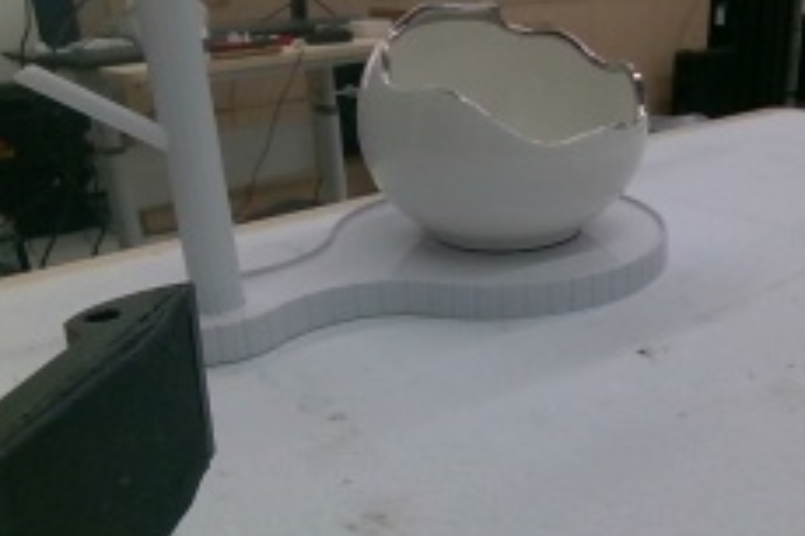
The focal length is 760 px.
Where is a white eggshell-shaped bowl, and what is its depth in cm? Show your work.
Pixel: (544, 152)
Edge pixels: (365, 68), (619, 195)
Size in the image = √((619 - 365)² + (195 - 68)²) = 284 px
Real size ≈ 12.5 cm
Depth = focal length · real size / size in the image = 760 · 12.5 / 284 = 33.5 cm
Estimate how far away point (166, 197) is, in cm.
179.5
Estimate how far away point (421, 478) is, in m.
0.22
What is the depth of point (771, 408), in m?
0.25
